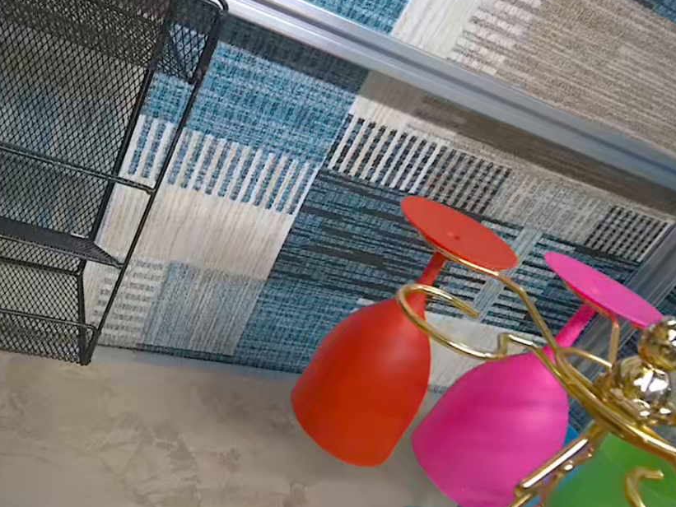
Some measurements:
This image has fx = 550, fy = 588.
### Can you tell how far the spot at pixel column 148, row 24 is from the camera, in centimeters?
Maybe 41.2 cm.

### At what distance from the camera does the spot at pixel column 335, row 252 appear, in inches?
About 27.9 in.

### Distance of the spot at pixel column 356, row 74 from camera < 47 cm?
no

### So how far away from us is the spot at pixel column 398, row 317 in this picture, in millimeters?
It's about 408 mm away.

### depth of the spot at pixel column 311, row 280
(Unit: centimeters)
I'd say 71.5 cm.

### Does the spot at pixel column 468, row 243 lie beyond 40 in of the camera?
no

